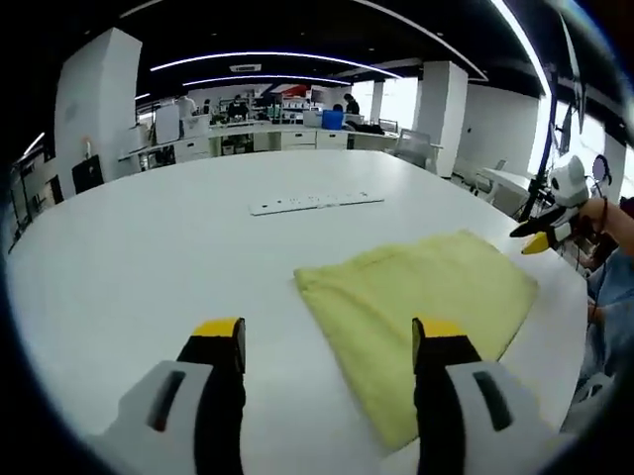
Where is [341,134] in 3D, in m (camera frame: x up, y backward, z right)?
(1.153, -2.220, 0.171)

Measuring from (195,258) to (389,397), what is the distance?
0.289 meters

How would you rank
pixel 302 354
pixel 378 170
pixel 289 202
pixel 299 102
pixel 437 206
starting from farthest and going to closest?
pixel 299 102
pixel 378 170
pixel 437 206
pixel 289 202
pixel 302 354

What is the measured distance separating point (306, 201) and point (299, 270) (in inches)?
8.41

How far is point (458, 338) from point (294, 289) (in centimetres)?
18.5

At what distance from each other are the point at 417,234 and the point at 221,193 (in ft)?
1.440

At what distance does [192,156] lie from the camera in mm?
1588

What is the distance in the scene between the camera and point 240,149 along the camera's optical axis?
3.779 meters

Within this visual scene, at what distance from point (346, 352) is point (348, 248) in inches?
6.45

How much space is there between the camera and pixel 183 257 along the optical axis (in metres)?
0.254

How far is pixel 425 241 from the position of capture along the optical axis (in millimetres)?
332

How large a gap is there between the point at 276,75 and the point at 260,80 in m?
0.579

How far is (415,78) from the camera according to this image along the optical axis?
4.004m

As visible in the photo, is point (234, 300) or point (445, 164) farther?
point (445, 164)

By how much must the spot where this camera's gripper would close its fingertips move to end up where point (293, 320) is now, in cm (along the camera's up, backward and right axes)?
(-3.6, -7.2, -3.0)

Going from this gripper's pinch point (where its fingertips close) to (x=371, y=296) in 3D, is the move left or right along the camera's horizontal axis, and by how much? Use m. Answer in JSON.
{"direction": "right", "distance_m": 0.054}

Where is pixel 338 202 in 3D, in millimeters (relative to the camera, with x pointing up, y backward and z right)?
(68, -441, 25)

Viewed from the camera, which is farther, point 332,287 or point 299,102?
point 299,102

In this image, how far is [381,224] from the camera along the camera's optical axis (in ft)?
1.237

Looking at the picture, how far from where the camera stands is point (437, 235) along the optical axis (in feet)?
1.179

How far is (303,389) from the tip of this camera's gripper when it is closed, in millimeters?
78

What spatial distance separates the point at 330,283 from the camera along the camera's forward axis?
0.239m

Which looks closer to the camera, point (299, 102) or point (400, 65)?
point (400, 65)

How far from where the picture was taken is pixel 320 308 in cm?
20.8

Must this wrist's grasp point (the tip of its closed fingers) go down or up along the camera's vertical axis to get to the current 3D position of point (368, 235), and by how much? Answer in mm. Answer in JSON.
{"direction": "up", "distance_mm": 49}

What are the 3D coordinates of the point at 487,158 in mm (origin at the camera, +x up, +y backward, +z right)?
(1695, -3446, 3621)

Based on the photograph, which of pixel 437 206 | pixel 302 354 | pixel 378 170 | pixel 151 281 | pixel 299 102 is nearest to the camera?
pixel 302 354
